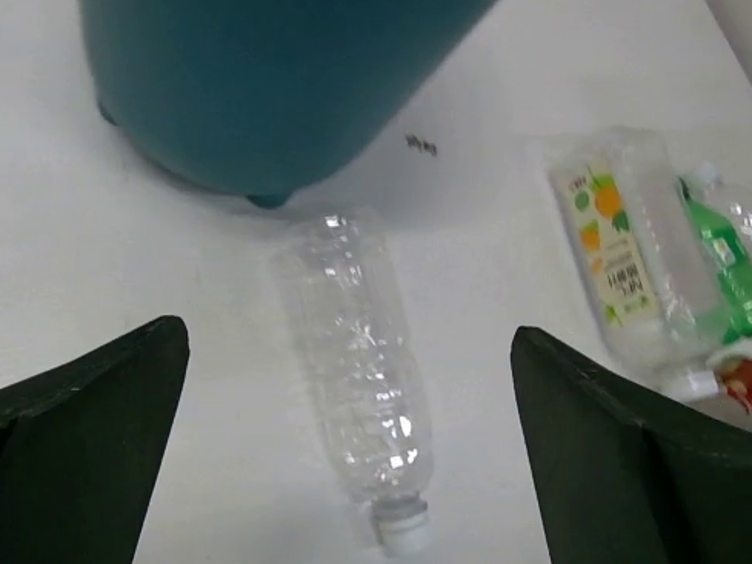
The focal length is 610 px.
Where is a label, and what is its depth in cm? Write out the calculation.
Position in the image: (588, 186)
Opposite edges: (579, 166), (633, 321)
Size in pixels = √((633 - 579)² + (321 - 166)²) = 164 px
Real size ≈ 14.1 cm
Depth = focal length · real size / size in pixels = 610 · 14.1 / 164 = 52.4 cm
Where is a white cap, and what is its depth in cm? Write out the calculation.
Position in the image: (403, 524)
Opposite edges: (398, 503), (408, 554)
Size in pixels = √((408 - 398)² + (554 - 503)²) = 52 px
Real size ≈ 3.1 cm
Depth = focal length · real size / size in pixels = 610 · 3.1 / 52 = 36.4 cm
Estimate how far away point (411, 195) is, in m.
0.481
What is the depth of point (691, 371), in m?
0.459
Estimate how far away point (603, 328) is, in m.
0.510
